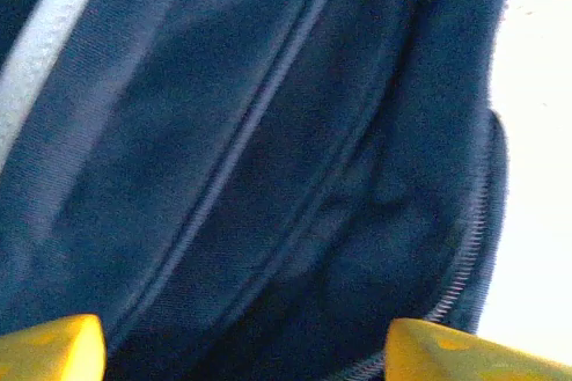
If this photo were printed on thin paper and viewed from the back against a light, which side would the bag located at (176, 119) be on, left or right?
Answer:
right
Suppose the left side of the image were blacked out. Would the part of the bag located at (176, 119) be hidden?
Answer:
yes
